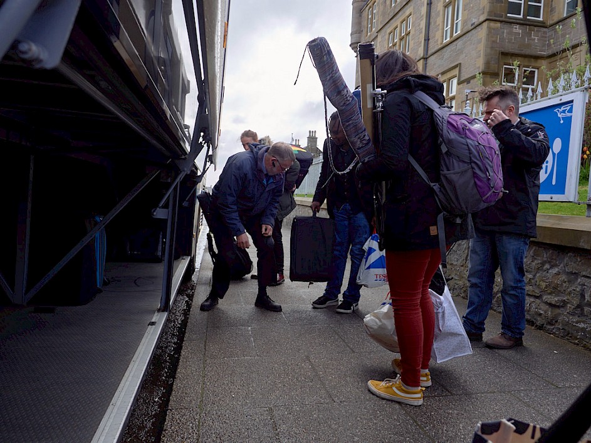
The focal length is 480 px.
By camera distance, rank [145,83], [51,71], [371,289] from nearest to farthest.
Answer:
[51,71] < [145,83] < [371,289]

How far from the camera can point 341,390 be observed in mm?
2719

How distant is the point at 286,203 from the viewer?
5.53 metres

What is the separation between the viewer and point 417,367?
2537mm

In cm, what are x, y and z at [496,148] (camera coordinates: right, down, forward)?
(99, -36, 238)

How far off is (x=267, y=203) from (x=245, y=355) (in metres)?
1.63

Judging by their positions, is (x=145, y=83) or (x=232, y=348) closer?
(x=145, y=83)

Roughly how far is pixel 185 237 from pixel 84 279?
2.06m

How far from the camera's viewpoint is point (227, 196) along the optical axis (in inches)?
160

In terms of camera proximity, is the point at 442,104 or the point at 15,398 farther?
the point at 442,104

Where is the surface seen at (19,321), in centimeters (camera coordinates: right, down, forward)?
(-175, 63, 305)

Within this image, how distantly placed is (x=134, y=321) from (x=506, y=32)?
17.0 metres

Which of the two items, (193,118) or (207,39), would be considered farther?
(193,118)

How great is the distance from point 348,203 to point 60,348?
2.71 metres

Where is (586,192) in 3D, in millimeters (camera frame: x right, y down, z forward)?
(2950, -299, 4883)

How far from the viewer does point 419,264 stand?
2.41 m

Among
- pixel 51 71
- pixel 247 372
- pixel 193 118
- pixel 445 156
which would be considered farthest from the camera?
pixel 193 118

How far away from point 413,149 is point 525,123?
5.21 ft

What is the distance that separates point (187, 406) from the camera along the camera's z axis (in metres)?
2.46

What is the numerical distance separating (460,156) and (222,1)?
4.38 feet

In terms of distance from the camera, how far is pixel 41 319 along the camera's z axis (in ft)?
10.4

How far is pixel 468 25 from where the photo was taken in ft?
56.3

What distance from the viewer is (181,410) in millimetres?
2408
